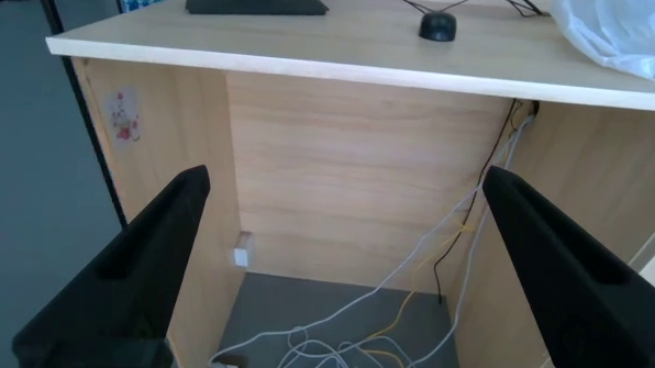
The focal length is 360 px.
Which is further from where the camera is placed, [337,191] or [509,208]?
[337,191]

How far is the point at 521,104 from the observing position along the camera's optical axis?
32.73 inches

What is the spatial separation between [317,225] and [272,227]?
14.9 cm

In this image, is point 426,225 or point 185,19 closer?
point 185,19

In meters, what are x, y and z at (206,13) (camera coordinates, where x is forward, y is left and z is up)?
(0.546, 0.186, 0.260)

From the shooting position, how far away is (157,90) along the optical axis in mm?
601

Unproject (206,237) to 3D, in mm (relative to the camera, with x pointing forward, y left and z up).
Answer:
(882, 303, -134)

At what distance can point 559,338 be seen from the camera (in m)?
0.091

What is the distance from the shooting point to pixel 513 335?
798 mm

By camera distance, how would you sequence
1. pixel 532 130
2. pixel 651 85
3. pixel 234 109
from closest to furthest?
1. pixel 651 85
2. pixel 532 130
3. pixel 234 109

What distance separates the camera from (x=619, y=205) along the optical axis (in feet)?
1.810

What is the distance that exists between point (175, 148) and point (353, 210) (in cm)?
55.6

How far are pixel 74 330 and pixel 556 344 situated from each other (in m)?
0.111

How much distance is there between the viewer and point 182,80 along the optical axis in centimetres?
67.8

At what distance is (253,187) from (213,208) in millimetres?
180

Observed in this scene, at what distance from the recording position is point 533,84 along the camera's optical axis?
383 millimetres

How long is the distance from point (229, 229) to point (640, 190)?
2.991 ft

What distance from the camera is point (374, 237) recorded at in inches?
44.31

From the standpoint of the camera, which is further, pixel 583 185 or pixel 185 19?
pixel 583 185

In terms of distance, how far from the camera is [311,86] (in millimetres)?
870

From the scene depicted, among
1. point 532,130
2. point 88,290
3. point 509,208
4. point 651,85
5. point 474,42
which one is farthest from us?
point 532,130

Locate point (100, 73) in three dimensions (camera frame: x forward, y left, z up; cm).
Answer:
(46.6, 29.9, 14.6)

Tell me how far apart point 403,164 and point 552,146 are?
13.49 inches
